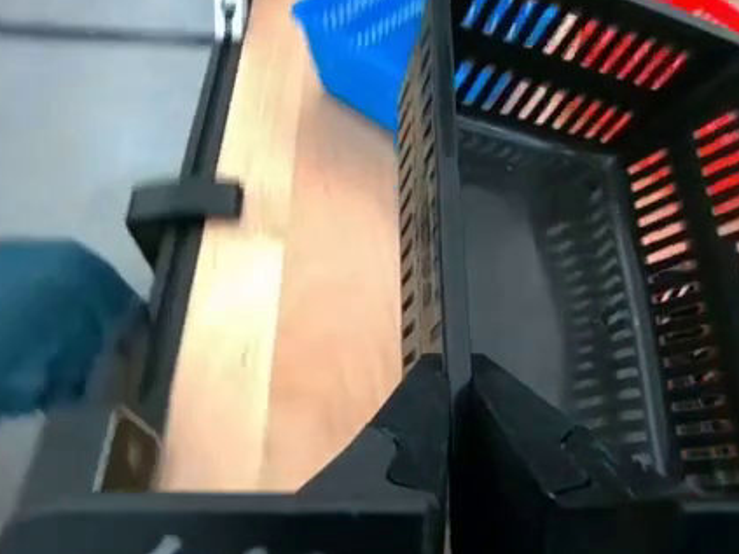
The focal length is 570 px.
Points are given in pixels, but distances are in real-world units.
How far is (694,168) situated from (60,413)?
0.754 ft

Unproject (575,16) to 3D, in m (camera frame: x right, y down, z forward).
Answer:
(0.059, -0.074, 0.157)

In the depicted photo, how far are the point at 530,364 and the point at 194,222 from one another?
21.9 centimetres

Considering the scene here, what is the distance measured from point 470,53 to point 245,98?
9.47 inches

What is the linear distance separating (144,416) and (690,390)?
219 mm

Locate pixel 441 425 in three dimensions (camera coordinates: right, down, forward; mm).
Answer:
(9, 19, 74)

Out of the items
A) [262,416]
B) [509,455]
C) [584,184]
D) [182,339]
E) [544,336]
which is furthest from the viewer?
[182,339]

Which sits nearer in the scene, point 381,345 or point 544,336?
point 544,336

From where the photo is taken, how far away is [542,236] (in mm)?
179

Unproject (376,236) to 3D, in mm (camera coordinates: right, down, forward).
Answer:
(4, -22, 314)

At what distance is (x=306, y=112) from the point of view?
0.367 metres

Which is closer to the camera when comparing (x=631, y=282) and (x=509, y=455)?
(x=509, y=455)

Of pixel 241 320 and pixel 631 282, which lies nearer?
pixel 631 282

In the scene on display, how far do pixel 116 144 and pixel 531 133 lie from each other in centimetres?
154.3

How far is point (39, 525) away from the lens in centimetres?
3.6

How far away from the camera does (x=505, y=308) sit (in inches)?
6.50

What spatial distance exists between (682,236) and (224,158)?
260 mm

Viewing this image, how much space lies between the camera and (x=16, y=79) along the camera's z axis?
65.29 inches

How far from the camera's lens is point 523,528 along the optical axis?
0.066m

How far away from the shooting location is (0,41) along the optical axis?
1753 mm

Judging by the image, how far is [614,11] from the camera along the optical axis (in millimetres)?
155

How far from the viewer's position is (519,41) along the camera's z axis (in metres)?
0.164

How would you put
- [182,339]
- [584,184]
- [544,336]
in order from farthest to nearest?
[182,339], [584,184], [544,336]
